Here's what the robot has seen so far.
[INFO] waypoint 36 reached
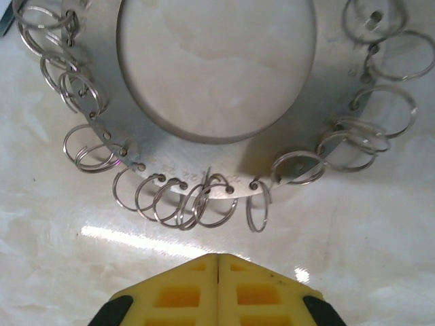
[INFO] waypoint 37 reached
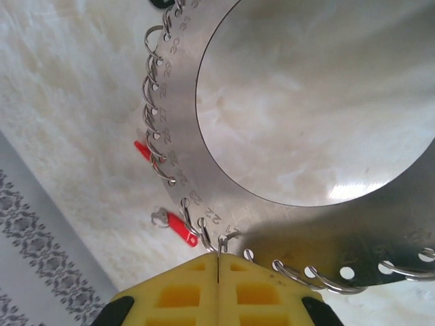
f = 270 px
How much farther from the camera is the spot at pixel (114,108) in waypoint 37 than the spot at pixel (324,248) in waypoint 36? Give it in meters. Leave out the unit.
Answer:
0.118
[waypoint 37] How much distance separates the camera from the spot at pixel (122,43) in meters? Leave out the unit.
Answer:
0.199
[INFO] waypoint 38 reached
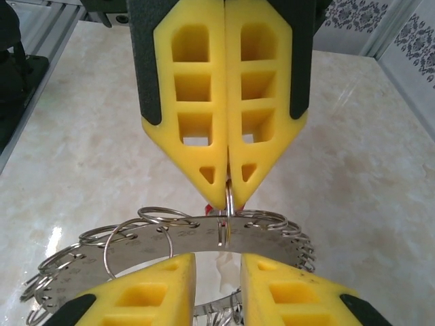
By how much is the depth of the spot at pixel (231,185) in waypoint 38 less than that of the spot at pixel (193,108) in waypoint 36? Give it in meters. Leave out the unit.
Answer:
0.036
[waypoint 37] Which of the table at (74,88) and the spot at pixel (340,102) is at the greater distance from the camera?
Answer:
table at (74,88)
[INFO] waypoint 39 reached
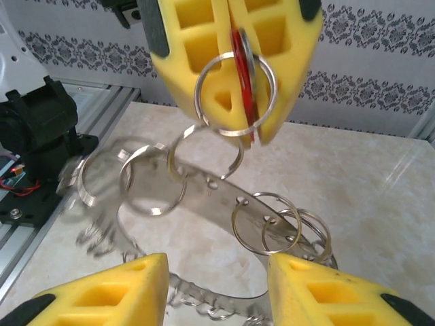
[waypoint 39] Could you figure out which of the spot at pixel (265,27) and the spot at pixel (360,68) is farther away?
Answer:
spot at pixel (360,68)
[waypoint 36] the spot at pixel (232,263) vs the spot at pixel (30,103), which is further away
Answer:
spot at pixel (30,103)
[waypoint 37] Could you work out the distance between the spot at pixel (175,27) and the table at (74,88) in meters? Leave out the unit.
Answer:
0.173
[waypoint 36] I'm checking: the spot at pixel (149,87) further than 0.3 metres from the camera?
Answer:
Nope
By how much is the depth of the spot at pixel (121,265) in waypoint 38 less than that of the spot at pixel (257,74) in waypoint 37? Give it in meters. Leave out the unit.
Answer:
0.029
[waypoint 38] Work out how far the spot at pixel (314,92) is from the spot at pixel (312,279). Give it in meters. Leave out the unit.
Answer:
0.532
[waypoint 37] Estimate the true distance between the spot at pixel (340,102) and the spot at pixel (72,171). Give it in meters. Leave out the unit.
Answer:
0.408
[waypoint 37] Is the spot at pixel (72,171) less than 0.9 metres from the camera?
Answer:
Yep
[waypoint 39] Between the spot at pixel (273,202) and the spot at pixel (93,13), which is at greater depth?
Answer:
spot at pixel (93,13)
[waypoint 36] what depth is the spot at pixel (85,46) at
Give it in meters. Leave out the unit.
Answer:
0.126
